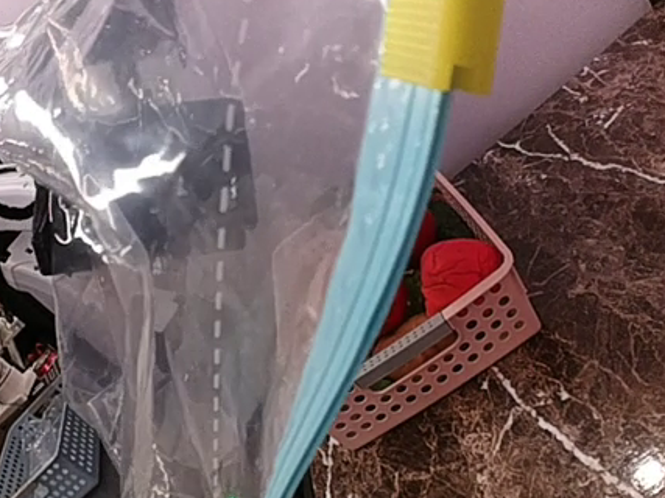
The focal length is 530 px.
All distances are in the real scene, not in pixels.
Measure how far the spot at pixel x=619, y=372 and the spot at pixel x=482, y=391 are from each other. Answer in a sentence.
The spot at pixel x=619, y=372 and the spot at pixel x=482, y=391 sit about 11.2 centimeters from each other.
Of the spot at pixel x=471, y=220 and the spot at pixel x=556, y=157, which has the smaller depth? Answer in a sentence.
Between the spot at pixel x=556, y=157 and the spot at pixel x=471, y=220, the nearer to the camera turns out to be the spot at pixel x=471, y=220.
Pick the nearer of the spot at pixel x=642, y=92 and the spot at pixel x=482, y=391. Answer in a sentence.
Looking at the spot at pixel x=642, y=92 and the spot at pixel x=482, y=391, the camera sits closer to the spot at pixel x=482, y=391.
